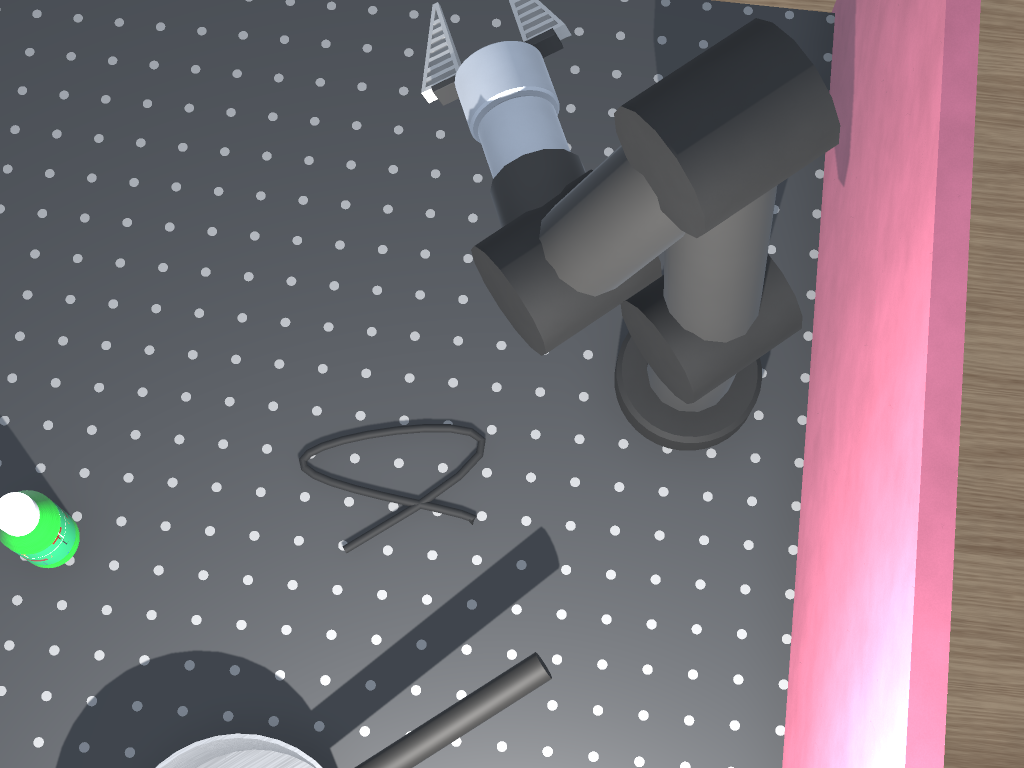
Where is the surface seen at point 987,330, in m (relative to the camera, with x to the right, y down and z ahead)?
(0.566, -0.064, 2.208)

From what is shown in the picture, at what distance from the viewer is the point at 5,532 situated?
4.400 ft

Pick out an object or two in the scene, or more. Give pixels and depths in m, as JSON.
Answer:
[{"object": "bottle", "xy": [37, 529], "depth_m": 1.343}]

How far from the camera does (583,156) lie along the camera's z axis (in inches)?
59.72

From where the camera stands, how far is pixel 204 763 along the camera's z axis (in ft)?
4.552

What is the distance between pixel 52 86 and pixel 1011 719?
1.263m

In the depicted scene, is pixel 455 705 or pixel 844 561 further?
pixel 455 705

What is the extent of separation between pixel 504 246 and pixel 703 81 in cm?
22.5

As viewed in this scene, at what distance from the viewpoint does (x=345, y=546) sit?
1428 millimetres

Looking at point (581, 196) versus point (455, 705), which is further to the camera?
point (455, 705)

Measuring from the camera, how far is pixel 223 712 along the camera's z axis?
4.597ft

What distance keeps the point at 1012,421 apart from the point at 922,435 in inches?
48.25

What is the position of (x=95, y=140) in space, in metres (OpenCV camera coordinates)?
(-0.341, -0.199, 1.517)

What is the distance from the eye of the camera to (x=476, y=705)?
129.0 cm

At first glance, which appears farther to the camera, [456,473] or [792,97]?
[456,473]

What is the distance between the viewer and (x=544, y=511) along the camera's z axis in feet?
4.732

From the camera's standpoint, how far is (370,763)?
1297mm

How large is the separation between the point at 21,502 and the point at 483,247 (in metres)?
0.398
